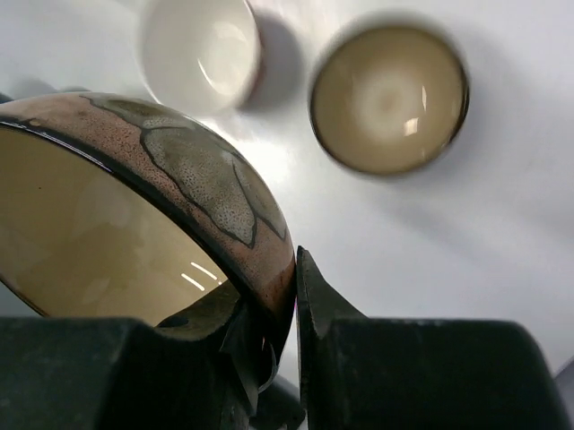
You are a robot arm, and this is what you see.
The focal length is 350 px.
Where along the depth axis is the tan bowl at 389,107, counting from the camera?
a. 111 mm
b. 182 mm
c. 299 mm
d. 490 mm
-> c. 299 mm
What would you say the width of the tan bowl at 389,107 is?
a. 110 mm
b. 50 mm
c. 532 mm
d. 242 mm
-> a. 110 mm
